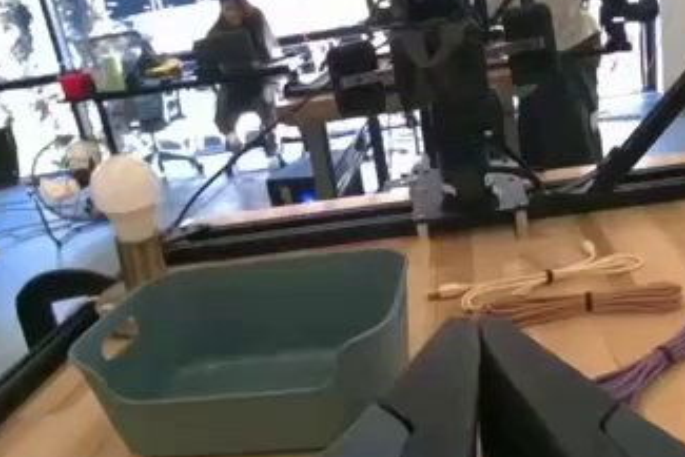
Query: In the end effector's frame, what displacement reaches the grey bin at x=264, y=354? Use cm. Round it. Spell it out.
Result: thirteen centimetres to the left / twenty-two centimetres down / thirty-seven centimetres forward
